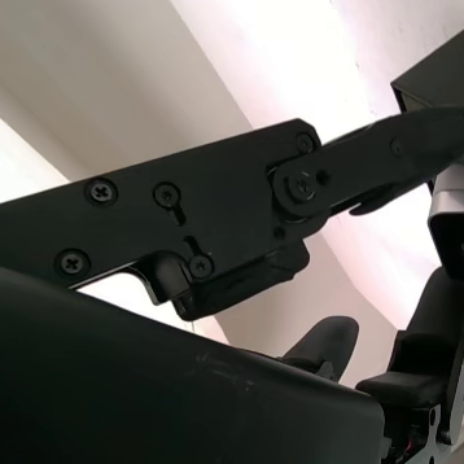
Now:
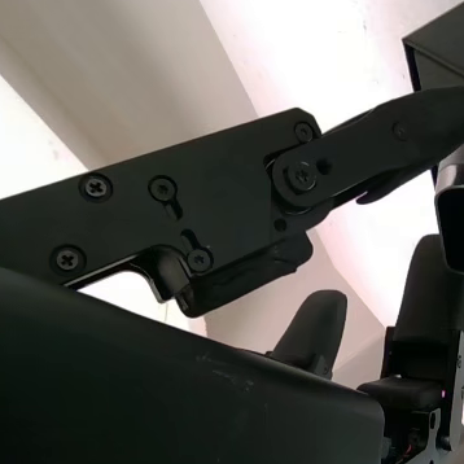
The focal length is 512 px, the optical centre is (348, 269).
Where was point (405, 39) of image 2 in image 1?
[392, 83]
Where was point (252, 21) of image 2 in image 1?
[252, 64]
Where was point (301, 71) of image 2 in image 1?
[303, 107]
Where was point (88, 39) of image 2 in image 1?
[99, 92]
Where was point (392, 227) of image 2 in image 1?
[404, 245]
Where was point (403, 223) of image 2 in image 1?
[415, 241]
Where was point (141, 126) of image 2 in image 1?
hidden
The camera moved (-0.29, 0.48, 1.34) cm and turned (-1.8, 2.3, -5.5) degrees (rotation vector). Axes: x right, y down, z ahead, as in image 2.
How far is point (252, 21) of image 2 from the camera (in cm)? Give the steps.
Same point in image 1: (252, 64)
Lens distortion: small
With the camera's turn undone = (252, 64) rotated by (1.8, -2.3, 5.5) degrees = (251, 34)
Parallax in y = 34 - 21 = 13 px
Pixels from centre = 34 - 269 = -235 px
Depth = (focal length * move down - pixels from centre * move ahead) / parallax = (512 * 0.48 - (-235) * 1.34) / 13 = (245.76 - (-314.9)) / 13 = 560.66 / 13 = 43.1 cm
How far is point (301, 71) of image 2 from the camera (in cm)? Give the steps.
Same point in image 1: (303, 107)
Lens distortion: small
With the camera's turn undone = (303, 107) rotated by (1.8, -2.3, 5.5) degrees = (298, 84)
Parallax in y = 84 - 71 = 13 px
Pixels from centre = 84 - 269 = -185 px
Depth = (focal length * move down - pixels from centre * move ahead) / parallax = (512 * 0.48 - (-185) * 1.34) / 13 = (245.76 - (-247.9)) / 13 = 493.66 / 13 = 38.0 cm
